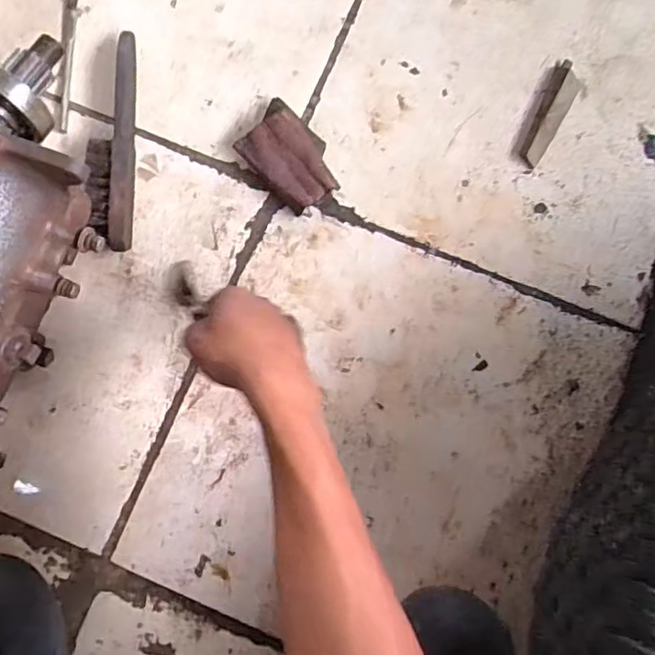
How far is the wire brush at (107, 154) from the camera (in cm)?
60.9
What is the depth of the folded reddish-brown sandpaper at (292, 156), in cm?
61.7
